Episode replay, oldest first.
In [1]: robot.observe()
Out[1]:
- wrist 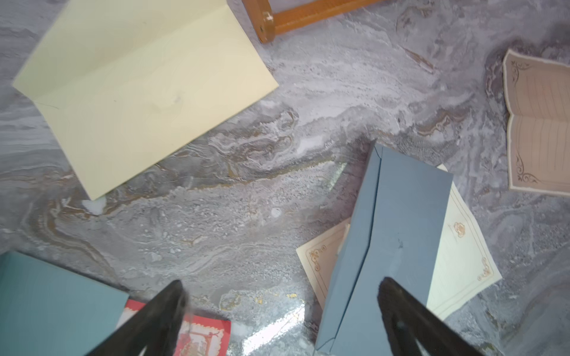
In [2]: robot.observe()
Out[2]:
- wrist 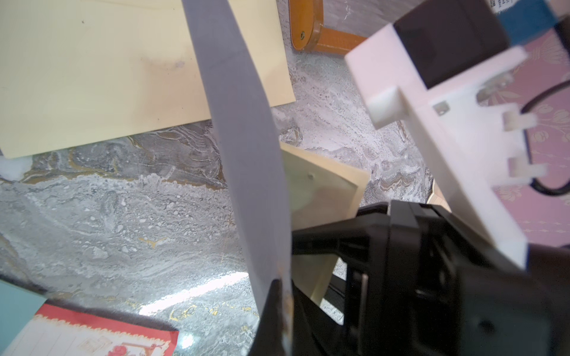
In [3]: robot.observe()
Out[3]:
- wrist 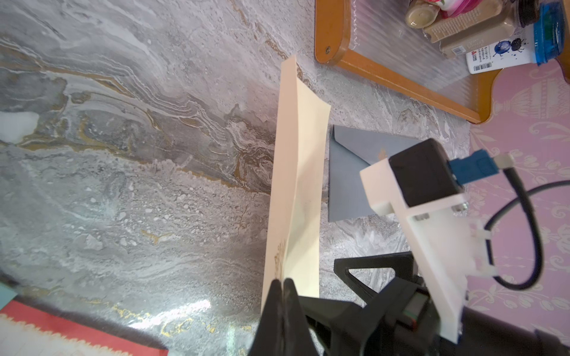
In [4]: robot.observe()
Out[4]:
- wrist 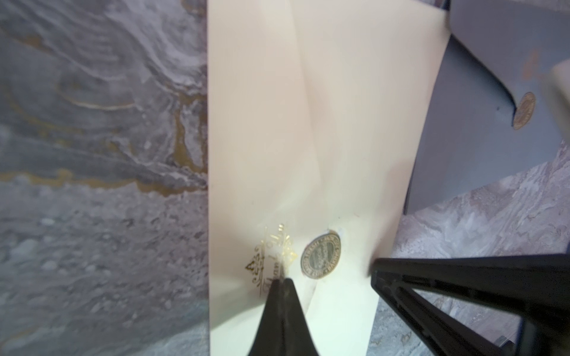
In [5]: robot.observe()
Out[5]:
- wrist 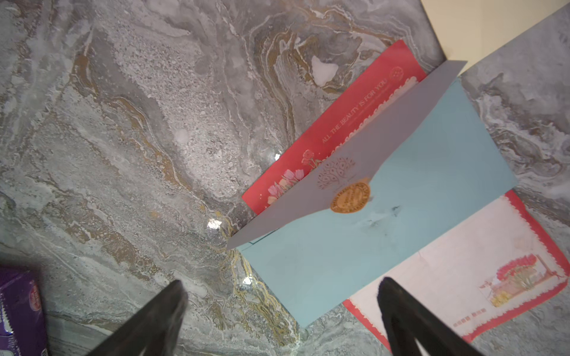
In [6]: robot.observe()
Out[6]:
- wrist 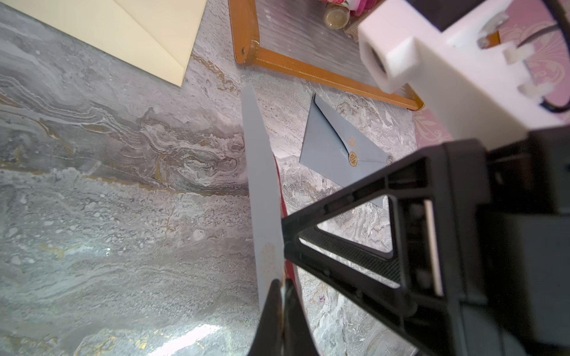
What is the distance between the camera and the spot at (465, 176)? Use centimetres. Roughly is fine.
6 cm.
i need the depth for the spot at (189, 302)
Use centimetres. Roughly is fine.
18 cm.
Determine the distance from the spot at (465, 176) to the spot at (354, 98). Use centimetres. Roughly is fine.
36 cm.
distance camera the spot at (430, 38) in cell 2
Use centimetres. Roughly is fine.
7 cm.
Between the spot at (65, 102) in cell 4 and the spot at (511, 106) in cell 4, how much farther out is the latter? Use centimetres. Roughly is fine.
9 cm.
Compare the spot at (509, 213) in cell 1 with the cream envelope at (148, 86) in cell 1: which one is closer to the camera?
The cream envelope at (148, 86) in cell 1.
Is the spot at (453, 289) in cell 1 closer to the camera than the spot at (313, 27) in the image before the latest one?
No.
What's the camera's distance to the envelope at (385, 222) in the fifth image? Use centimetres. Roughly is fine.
18 cm.
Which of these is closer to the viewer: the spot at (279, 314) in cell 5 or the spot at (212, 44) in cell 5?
The spot at (212, 44) in cell 5.
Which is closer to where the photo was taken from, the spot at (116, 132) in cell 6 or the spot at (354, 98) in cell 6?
The spot at (116, 132) in cell 6.
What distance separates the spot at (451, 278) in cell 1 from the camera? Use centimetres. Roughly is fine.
23 cm.
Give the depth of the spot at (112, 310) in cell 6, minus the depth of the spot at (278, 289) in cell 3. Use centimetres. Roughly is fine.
7 cm.
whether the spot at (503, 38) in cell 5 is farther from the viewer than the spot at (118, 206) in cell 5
No.
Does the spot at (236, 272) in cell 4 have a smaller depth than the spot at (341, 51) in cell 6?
Yes.
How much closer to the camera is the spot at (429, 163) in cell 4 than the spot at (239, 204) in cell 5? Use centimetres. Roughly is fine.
6 cm.
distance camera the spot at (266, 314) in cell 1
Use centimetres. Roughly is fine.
20 cm.
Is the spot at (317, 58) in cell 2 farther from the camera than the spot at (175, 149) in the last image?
Yes.
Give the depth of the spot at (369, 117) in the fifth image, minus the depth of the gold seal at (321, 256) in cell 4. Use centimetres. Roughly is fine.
6 cm.
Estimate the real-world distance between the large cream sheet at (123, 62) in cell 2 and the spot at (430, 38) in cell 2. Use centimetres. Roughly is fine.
19 cm.
